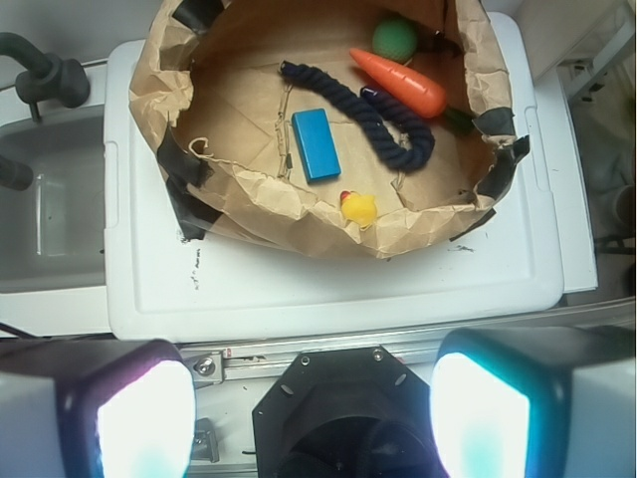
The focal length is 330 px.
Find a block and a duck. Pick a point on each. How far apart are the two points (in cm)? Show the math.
Block: pixel (316, 144), depth ≈ 28.7 cm
Duck: pixel (358, 207), depth ≈ 27.6 cm
Gap in the image plane ≈ 6.6 cm
Depth gap = 28.7 - 27.6 = 1.1 cm
Total distance = √(gap in the image plane² + depth gap²) = √(6.6² + 1.1²) = 6.7 cm
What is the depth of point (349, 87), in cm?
30.2
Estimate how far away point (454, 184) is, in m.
0.289
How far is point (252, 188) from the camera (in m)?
0.190
